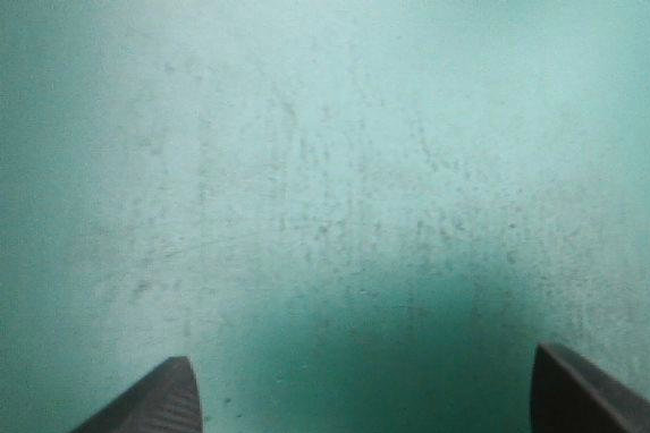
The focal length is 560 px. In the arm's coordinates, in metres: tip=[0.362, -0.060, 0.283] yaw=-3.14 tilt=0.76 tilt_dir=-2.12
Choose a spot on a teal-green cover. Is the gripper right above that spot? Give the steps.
Teal-green cover: pixel (364, 204)
Spot straight below the gripper: (188, 398)
Offset right in the picture ≈ 0.106 m
Offset up in the picture ≈ 0.122 m
Picture right, in the arm's axes = (cos(yaw), sin(yaw)) = (cos(-3.14), sin(-3.14)) = (-1.000, -0.002)
Picture up, in the arm's axes = (-sin(yaw), cos(yaw)) = (0.002, -1.000)
Move = offset right * picture right + offset up * picture up = 0.106 * (-1.000, -0.002) + 0.122 * (0.002, -1.000) = (-0.106, -0.122) m
Target = tip + move = (0.362, -0.060) + (-0.106, -0.122) = (0.256, -0.182) m
Distance to move = sqrt((-0.106)^2 + (-0.122)^2) = 0.162 m
Lined up (within 0.02 m)? 0.162 >= 0.02, so no
